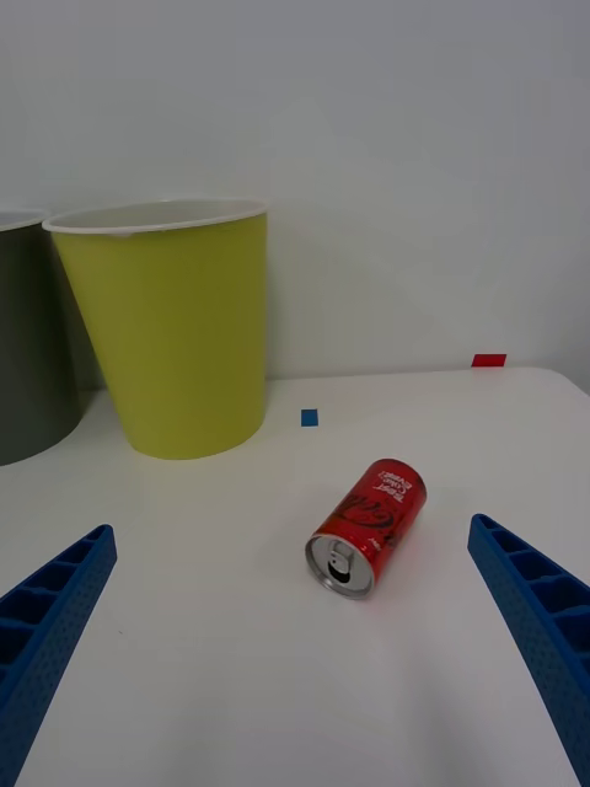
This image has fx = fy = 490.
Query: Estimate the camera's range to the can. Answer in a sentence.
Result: The can has a depth from the camera of 12.3in.
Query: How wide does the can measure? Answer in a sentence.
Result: A gripper closing on the can needs an opening of about 1.9in.
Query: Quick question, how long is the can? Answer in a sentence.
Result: The physical length of the can comes to roughly 4.3in.
